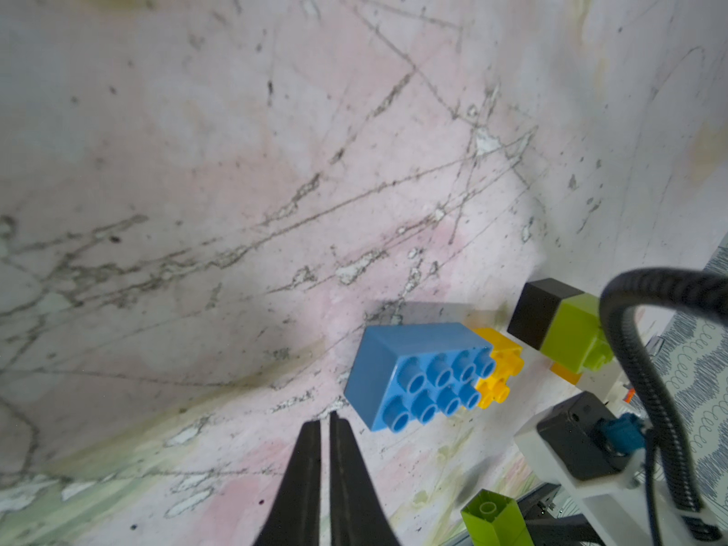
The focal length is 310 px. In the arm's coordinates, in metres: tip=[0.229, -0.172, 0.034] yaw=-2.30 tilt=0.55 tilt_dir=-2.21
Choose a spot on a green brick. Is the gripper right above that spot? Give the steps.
Green brick: pixel (576, 344)
Going straight down, the gripper lands at: (295, 391)
Offset right in the picture: about 0.142 m
Offset up in the picture: about -0.014 m, ignoring height (the point only appears above the landing spot because of the viewpoint)
Picture right, in the arm's axes = (cos(yaw), sin(yaw)) = (cos(-2.30), sin(-2.30)) = (-0.666, -0.746)
Picture up, in the arm's axes = (-sin(yaw), cos(yaw)) = (0.746, -0.666)
Move = offset right * picture right + offset up * picture up = 0.142 * (-0.666, -0.746) + (-0.014) * (0.746, -0.666) = (-0.105, -0.097) m
New position = tip + move = (0.229, -0.172) + (-0.105, -0.097) = (0.124, -0.269) m
Length of the move = sqrt((-0.105)^2 + (-0.097)^2) = 0.143 m
Lined up (within 0.02 m)? 0.143 >= 0.02, so no
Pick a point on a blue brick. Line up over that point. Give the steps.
Blue brick: pixel (418, 370)
Going straight down, the gripper lands at: (295, 391)
Offset right in the picture: about 0.037 m
Offset up in the picture: about 0.010 m
Picture right, in the arm's axes = (cos(yaw), sin(yaw)) = (cos(-2.30), sin(-2.30)) = (-0.666, -0.746)
Picture up, in the arm's axes = (-sin(yaw), cos(yaw)) = (0.746, -0.666)
Move = offset right * picture right + offset up * picture up = 0.037 * (-0.666, -0.746) + 0.010 * (0.746, -0.666) = (-0.017, -0.034) m
New position = tip + move = (0.229, -0.172) + (-0.017, -0.034) = (0.212, -0.206) m
Length of the move = sqrt((-0.017)^2 + (-0.034)^2) = 0.038 m
Lined up before the move (within 0.02 m)? 0.038 >= 0.02, so no
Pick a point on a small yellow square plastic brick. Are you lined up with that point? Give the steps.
Small yellow square plastic brick: pixel (494, 389)
Going straight down, the gripper lands at: (295, 391)
Offset right in the picture: about 0.096 m
Offset up in the picture: about -0.029 m
Picture right, in the arm's axes = (cos(yaw), sin(yaw)) = (cos(-2.30), sin(-2.30)) = (-0.666, -0.746)
Picture up, in the arm's axes = (-sin(yaw), cos(yaw)) = (0.746, -0.666)
Move = offset right * picture right + offset up * picture up = 0.096 * (-0.666, -0.746) + (-0.029) * (0.746, -0.666) = (-0.086, -0.052) m
New position = tip + move = (0.229, -0.172) + (-0.086, -0.052) = (0.143, -0.224) m
Length of the move = sqrt((-0.086)^2 + (-0.052)^2) = 0.100 m
Lined up (within 0.02 m)? 0.100 >= 0.02, so no
